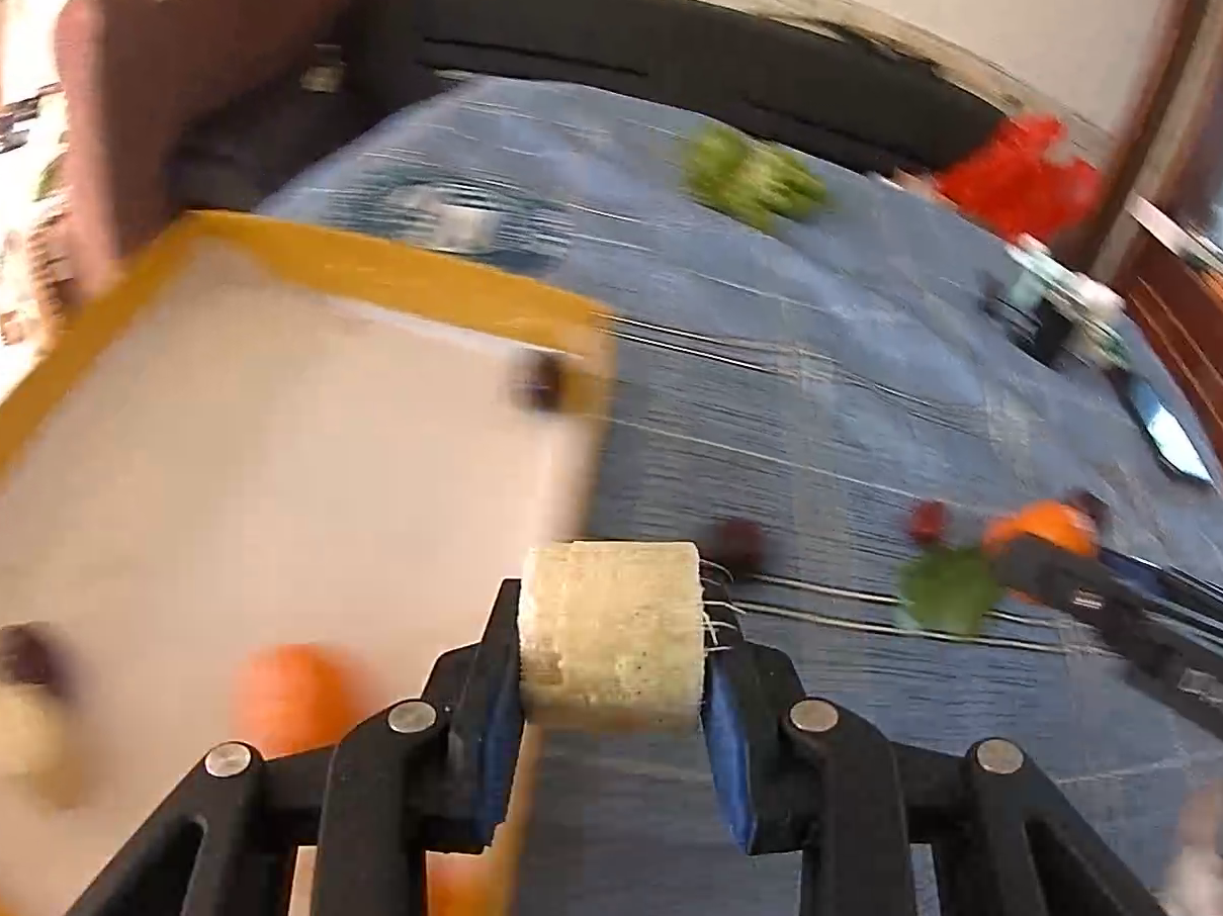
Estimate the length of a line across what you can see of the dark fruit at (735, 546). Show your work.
True size ≈ 2.5 cm
Opposite edges: (710, 529), (764, 565)
Size in pixels = sqrt((764 - 710)^2 + (565 - 529)^2) = 65 px
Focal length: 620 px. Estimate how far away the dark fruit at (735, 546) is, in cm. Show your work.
Distance from the camera = focal length * true size / size in pixels = 620 * 2.5 / 65 = 23.8 cm
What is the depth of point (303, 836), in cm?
6.1
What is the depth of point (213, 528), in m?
0.19
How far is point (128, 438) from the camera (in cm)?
20.2
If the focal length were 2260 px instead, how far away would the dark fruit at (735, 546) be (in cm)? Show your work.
Distance from the camera = focal length * true size / size in pixels = 2260 * 2.5 / 65 = 86.9 cm
